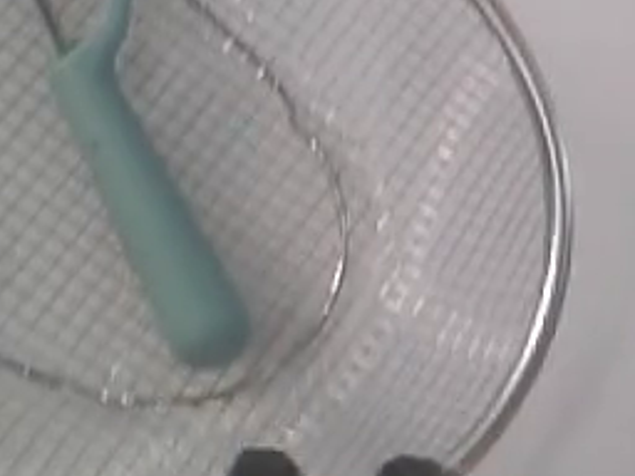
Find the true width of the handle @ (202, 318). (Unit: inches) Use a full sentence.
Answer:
From the image, the width of the handle @ (202, 318) is estimated at 0.8 inches.
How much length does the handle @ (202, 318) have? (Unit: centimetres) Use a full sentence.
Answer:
At full length, the handle @ (202, 318) measures close to 9.6 centimetres.
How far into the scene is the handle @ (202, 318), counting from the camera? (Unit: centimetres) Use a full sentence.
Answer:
The handle @ (202, 318) appears at a camera distance of 32.5 centimetres.
